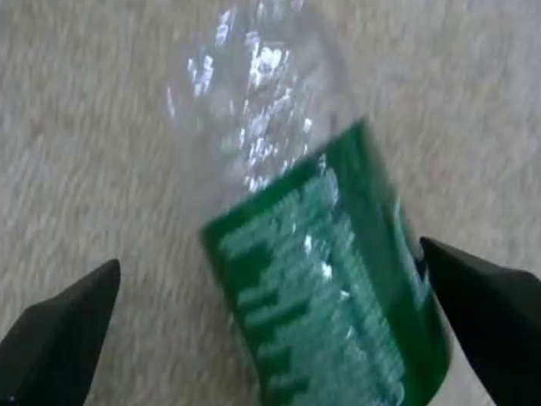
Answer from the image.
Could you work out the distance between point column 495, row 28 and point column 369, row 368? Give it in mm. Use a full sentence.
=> The distance from point column 495, row 28 to point column 369, row 368 is 228 millimeters.
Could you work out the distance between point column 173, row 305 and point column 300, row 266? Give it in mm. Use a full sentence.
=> The distance from point column 173, row 305 to point column 300, row 266 is 64 millimeters.
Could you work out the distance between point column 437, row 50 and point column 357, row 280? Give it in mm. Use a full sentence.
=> The distance from point column 437, row 50 to point column 357, row 280 is 172 millimeters.
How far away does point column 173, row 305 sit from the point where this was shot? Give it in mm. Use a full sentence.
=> The camera is separated from point column 173, row 305 by 135 millimeters.
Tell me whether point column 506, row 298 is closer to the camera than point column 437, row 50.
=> Yep
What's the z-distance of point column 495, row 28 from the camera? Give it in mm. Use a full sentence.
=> Point column 495, row 28 sits 250 millimeters from the camera.
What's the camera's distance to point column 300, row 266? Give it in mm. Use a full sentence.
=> In camera coordinates, point column 300, row 266 has a depth of 90 millimeters.
